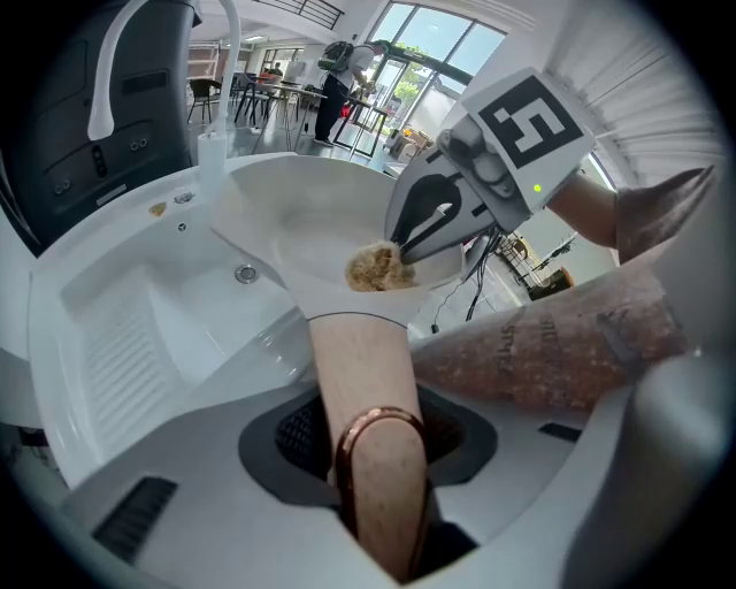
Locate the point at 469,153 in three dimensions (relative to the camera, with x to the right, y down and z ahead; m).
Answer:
(0.076, -0.105, 0.098)

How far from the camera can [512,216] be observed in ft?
0.35

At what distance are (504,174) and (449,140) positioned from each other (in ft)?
0.16

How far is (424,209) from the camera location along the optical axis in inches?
6.64

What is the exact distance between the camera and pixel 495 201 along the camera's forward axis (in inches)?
4.39

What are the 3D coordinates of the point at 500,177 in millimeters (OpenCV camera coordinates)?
(97, -84, 94)

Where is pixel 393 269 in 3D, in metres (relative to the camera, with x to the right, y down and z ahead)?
(0.022, -0.020, 0.144)

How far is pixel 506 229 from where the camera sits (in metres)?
0.11

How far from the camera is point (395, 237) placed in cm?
17.1

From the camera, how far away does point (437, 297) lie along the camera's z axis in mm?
1813

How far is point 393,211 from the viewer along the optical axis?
0.543 feet

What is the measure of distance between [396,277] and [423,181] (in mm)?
96

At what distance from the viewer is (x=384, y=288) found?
14.4 centimetres

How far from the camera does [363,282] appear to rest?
150mm

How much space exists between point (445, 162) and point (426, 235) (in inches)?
2.71
